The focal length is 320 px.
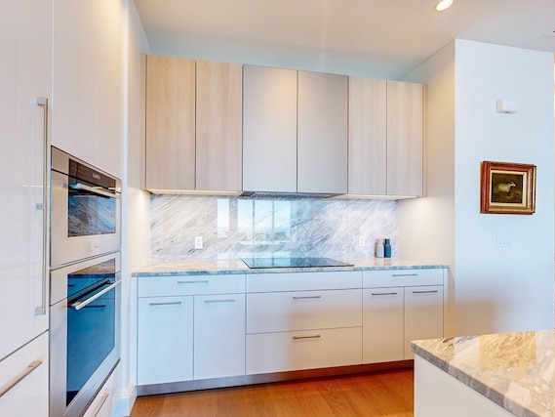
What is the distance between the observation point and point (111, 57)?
1.76m

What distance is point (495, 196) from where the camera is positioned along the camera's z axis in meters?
2.64

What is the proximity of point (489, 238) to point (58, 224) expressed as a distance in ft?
9.73

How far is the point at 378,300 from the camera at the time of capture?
8.30 feet

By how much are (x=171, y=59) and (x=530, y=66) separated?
3018mm

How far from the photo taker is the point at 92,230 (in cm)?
153

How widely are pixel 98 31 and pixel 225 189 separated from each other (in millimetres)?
1285

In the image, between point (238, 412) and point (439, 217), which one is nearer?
point (238, 412)

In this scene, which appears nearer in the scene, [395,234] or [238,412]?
[238,412]

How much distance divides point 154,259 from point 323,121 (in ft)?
6.10

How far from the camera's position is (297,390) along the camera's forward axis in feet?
7.55

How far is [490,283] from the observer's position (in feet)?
8.64

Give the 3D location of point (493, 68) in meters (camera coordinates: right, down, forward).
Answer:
(1.82, -1.18, 2.66)

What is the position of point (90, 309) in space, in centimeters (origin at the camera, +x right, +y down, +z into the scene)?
(-87, 47, 148)

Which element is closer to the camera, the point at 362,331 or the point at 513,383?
the point at 513,383

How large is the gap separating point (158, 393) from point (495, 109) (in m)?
3.42

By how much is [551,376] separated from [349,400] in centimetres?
170

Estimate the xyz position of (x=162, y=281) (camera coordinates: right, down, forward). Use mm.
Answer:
(-795, 506, 2208)

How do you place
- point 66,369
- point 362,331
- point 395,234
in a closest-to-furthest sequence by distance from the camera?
point 66,369
point 362,331
point 395,234

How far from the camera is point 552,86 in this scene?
278 centimetres

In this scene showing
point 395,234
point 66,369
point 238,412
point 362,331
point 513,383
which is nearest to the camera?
point 513,383

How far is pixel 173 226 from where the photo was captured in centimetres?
278

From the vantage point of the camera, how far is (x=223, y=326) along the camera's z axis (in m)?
2.27
